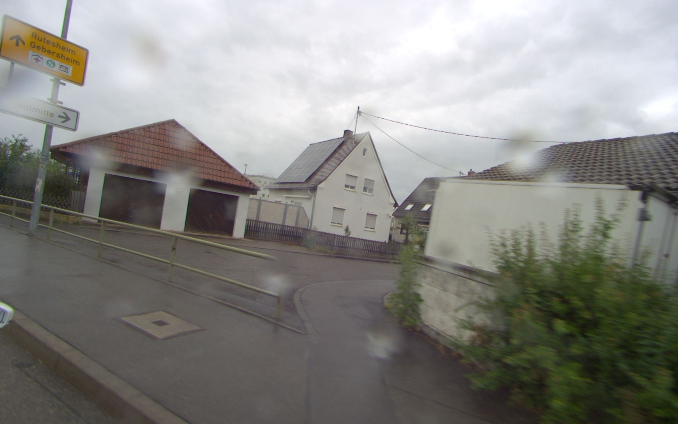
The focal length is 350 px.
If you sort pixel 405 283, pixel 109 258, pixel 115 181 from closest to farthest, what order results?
pixel 405 283, pixel 109 258, pixel 115 181

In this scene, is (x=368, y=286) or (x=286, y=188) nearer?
(x=368, y=286)

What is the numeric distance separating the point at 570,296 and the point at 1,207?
17746mm

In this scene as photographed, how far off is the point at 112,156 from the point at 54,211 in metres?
3.21

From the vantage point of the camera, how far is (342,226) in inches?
1040

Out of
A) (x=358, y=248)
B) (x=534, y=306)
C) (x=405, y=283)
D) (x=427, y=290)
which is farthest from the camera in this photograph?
(x=358, y=248)

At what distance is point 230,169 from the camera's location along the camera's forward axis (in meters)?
18.3

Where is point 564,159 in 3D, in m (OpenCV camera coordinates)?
(5.90, -1.56, 9.20)

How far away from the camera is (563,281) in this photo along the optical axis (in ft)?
10.4

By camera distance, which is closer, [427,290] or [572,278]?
[572,278]

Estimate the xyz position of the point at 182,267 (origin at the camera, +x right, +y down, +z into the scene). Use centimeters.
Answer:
(-363, 101, 800)

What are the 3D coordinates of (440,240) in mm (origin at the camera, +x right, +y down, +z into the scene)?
(1781, 328, 6197)

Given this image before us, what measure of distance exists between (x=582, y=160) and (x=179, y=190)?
15.9 meters

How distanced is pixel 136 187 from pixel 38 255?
34.3 ft

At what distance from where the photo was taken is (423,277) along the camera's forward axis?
513cm

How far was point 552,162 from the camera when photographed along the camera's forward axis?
9309 millimetres

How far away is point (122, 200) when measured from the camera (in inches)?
621

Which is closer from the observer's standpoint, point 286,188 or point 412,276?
point 412,276

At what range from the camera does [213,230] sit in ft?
59.1

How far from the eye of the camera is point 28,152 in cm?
2081

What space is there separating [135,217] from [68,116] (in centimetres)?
847

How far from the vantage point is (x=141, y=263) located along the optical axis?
300 inches

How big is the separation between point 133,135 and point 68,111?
27.0 feet
